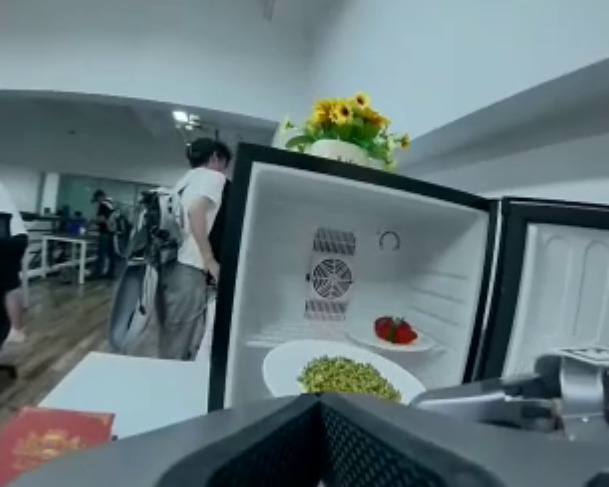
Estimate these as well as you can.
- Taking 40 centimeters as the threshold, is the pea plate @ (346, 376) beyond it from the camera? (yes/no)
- No
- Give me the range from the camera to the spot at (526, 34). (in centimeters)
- 46.3 centimeters
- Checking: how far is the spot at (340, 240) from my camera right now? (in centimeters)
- 61.1 centimeters
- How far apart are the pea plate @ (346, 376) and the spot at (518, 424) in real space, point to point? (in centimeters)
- 14.6 centimeters
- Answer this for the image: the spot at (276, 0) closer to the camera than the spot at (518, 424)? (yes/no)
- No
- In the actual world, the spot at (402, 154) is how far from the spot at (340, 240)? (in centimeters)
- 56.3 centimeters
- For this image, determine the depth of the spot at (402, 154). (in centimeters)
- 100.1 centimeters
